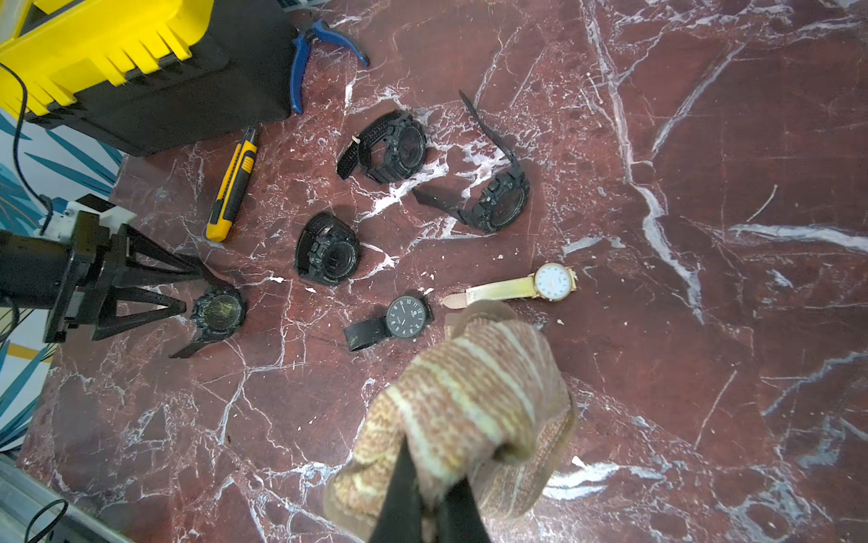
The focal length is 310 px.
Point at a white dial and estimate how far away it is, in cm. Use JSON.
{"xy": [553, 279], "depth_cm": 26.3}
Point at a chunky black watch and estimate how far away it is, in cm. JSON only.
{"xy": [396, 129], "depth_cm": 30.3}
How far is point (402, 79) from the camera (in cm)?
38.0
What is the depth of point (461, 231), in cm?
31.1
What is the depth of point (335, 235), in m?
0.307
